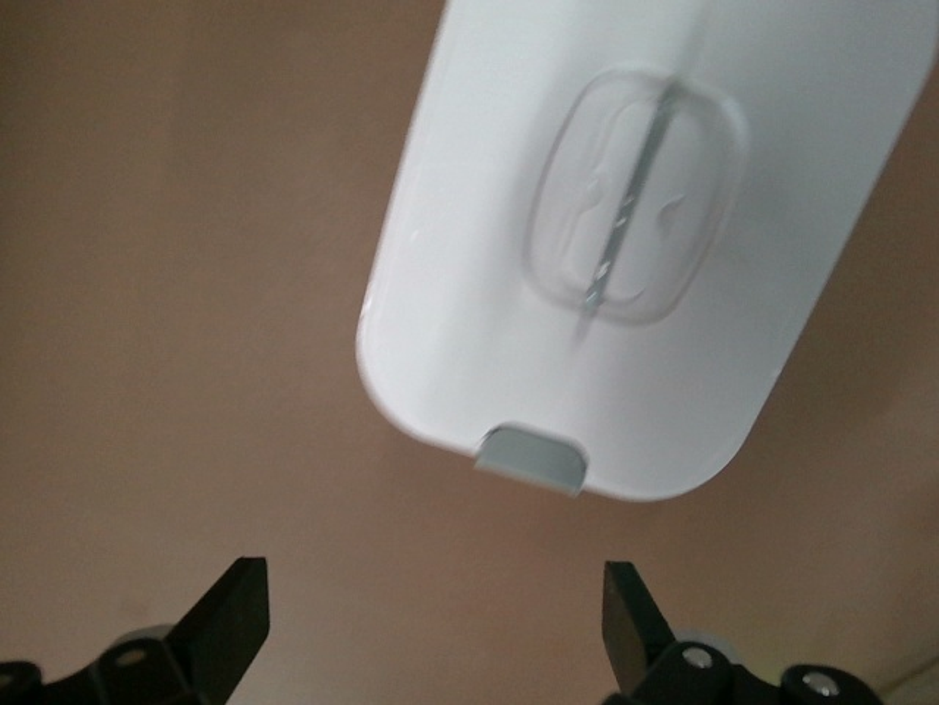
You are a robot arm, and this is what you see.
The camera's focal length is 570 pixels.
1. Is the gripper currently to the right of the lid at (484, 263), so that it must move left?
nope
2. To point my fingers straight at the lid, up or down in my image?
up
3. if the hand moves 24 cm straight ahead, does it still fall short of the lid
nope
